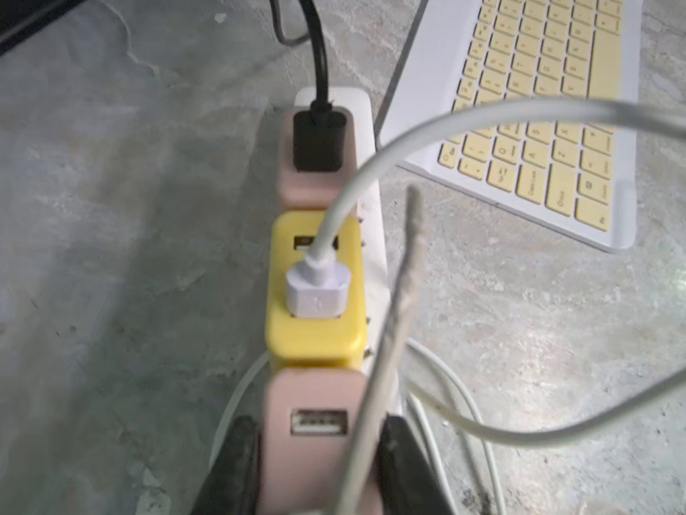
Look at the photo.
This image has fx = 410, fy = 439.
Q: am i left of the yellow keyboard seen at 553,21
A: yes
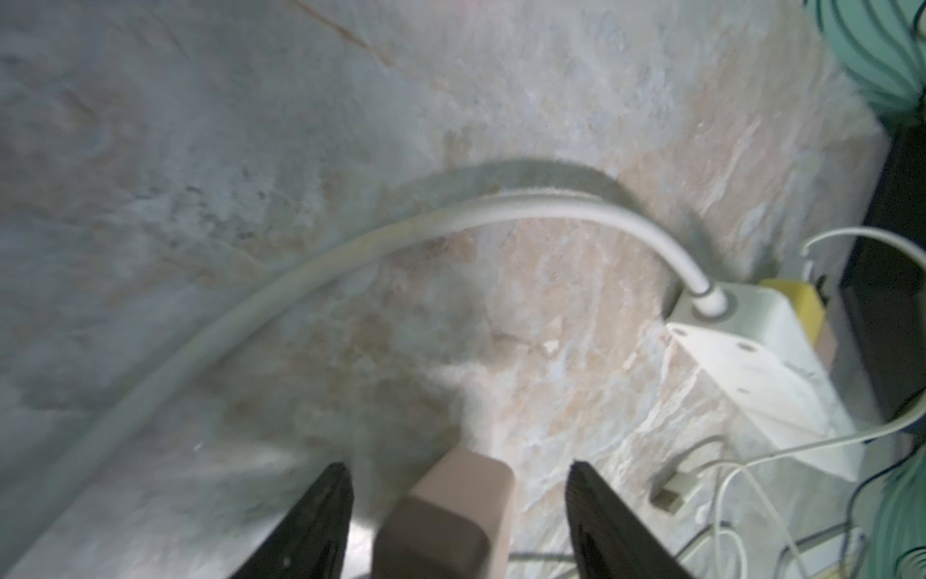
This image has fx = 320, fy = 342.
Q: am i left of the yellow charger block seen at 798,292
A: yes
